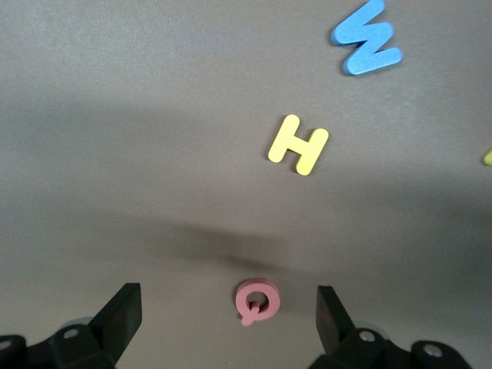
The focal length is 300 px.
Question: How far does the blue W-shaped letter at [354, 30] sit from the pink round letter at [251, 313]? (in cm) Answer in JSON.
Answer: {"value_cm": 20.1}

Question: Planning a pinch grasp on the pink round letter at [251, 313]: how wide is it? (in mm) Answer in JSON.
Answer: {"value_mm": 33}

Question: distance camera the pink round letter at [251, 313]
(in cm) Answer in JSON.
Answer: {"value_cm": 22.2}

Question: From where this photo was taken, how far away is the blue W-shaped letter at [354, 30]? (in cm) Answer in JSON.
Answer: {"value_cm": 17.2}

